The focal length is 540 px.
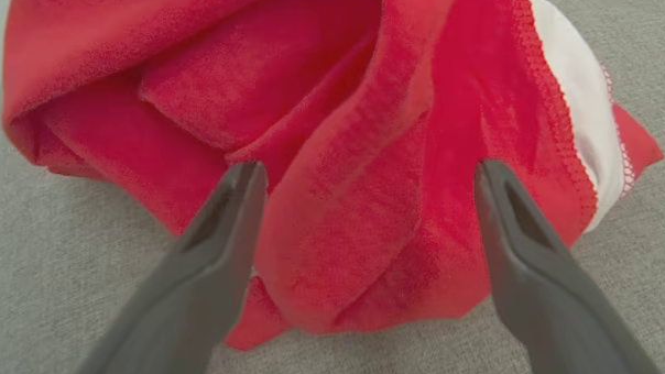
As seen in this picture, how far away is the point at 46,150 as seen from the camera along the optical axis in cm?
14.6

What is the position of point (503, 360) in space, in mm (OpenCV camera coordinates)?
(45, 45, 137)

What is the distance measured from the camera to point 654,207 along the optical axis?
0.535 ft

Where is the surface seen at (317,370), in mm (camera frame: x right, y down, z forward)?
(-4, 47, 140)

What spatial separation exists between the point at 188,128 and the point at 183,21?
2.7cm

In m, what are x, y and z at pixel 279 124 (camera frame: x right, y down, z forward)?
(-0.012, -0.014, 0.125)

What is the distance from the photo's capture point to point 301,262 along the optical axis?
0.401 ft

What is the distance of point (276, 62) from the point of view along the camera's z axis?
0.125 metres

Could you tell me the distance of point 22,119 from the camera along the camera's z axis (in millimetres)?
138

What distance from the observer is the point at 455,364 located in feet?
0.451

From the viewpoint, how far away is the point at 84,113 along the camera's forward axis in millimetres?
137

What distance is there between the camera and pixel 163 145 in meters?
0.144

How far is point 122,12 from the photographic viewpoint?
12.3 centimetres

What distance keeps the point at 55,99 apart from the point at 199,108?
3.6cm
